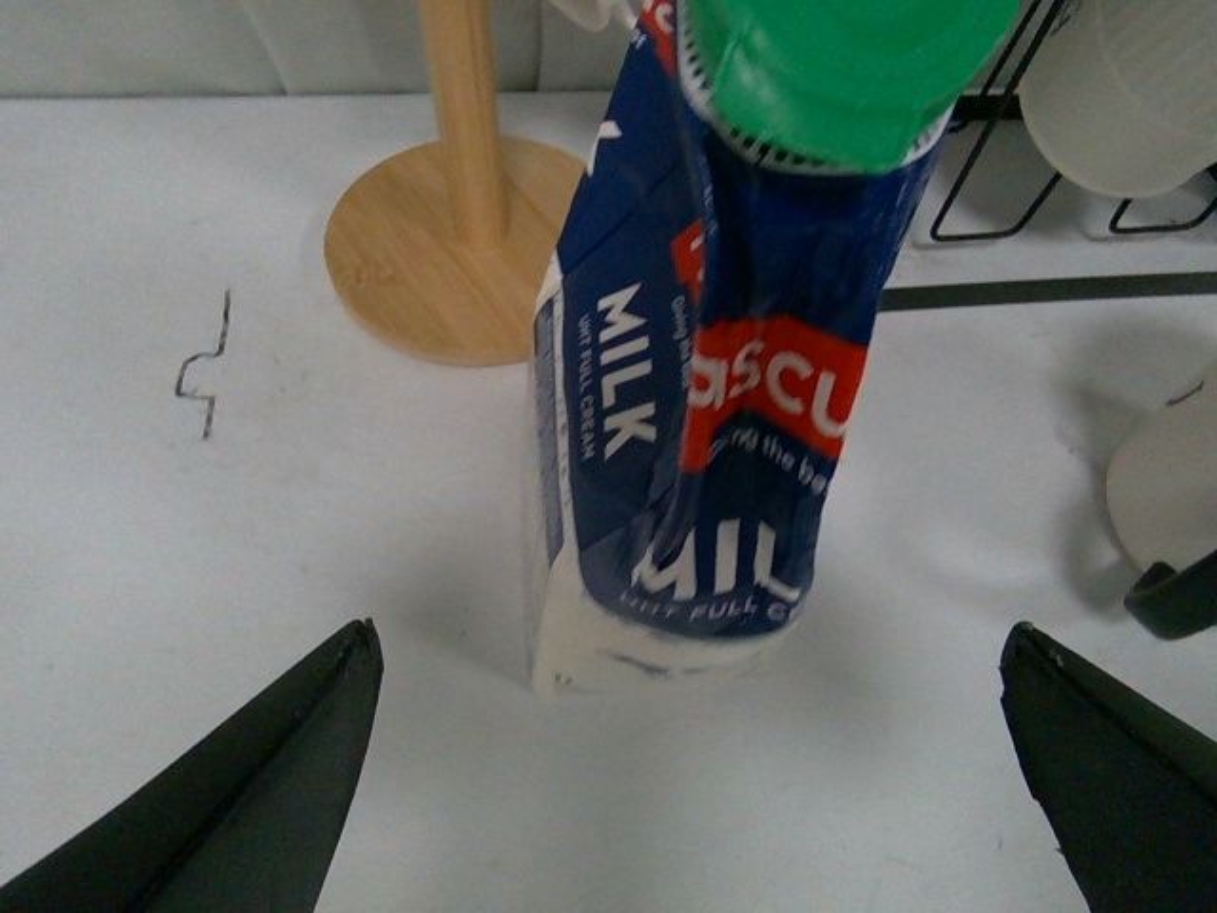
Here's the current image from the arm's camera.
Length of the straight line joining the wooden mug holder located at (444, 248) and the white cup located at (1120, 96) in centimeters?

24.0

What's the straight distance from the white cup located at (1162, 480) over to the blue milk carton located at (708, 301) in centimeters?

23.6

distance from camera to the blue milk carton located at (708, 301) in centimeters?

8.3

